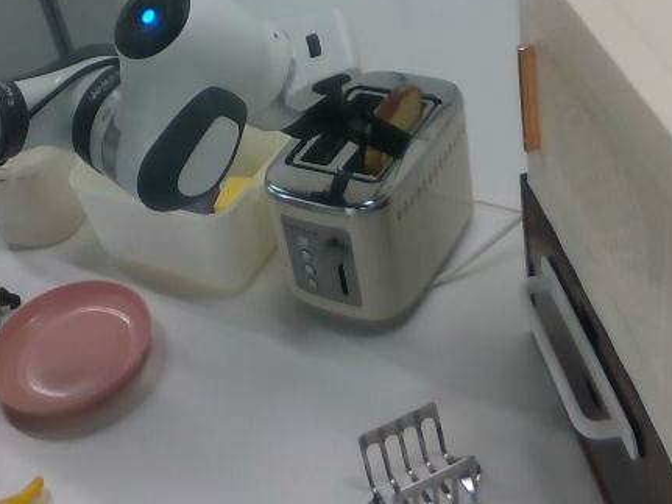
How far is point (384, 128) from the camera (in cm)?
86.6
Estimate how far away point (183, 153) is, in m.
0.722
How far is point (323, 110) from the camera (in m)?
0.846
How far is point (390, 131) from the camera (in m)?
0.873
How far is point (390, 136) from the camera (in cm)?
87.5
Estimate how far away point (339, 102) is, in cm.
86.0
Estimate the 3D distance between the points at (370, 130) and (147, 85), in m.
0.243
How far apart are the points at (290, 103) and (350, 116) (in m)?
0.103
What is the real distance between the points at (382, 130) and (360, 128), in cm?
2.0
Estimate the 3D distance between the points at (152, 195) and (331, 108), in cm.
20.4
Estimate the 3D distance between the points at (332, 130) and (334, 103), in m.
0.049
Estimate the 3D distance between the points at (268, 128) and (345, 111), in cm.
8.5
